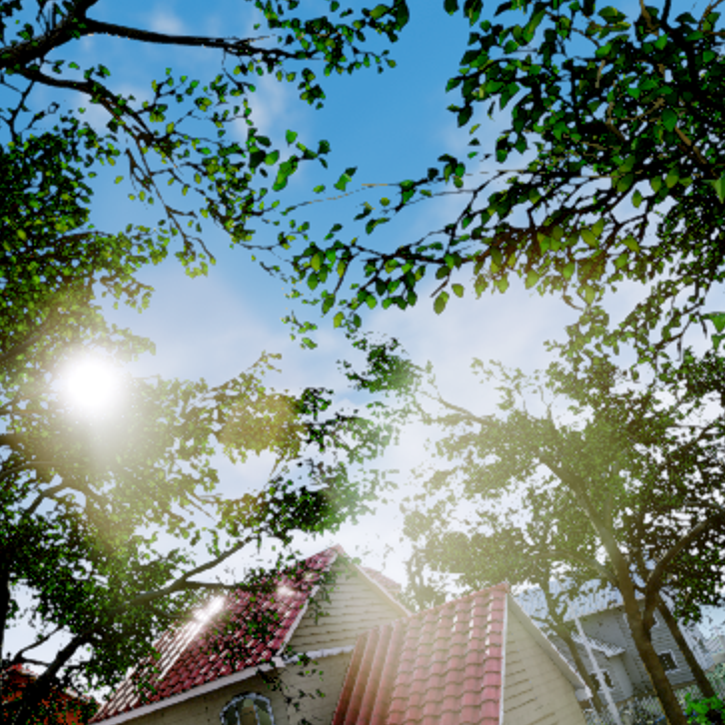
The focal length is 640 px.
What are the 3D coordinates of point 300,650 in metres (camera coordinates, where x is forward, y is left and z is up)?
(17.20, 1.77, -8.25)

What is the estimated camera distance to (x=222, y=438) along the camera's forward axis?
60.5 feet

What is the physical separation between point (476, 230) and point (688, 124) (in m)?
5.80

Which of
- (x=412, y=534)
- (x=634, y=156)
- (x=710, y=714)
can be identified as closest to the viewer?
(x=634, y=156)

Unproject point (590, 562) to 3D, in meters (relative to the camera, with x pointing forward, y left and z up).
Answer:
(19.30, -6.84, -6.14)

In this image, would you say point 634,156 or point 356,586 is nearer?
point 634,156

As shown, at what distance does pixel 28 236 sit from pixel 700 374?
21205 mm

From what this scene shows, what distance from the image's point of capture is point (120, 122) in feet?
27.6

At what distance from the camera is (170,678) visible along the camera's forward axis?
1848 centimetres

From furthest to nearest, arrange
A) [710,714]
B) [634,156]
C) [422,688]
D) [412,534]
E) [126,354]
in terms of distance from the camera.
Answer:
[412,534]
[422,688]
[710,714]
[126,354]
[634,156]

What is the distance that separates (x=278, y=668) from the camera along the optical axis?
16070 millimetres

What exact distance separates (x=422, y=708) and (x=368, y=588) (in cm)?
647

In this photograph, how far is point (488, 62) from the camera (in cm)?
390

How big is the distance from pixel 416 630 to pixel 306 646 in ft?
10.7

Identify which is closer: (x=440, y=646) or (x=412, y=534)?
(x=440, y=646)

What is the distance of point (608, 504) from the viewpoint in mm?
19007

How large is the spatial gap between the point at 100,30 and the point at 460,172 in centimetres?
1249

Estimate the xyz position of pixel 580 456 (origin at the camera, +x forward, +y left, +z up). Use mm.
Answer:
(17369, -5740, -2616)

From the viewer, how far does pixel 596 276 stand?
30.7ft

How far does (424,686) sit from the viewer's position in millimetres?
15859

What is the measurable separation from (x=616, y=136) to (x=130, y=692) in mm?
21542

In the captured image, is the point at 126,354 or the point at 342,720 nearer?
the point at 126,354

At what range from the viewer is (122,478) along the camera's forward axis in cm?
859
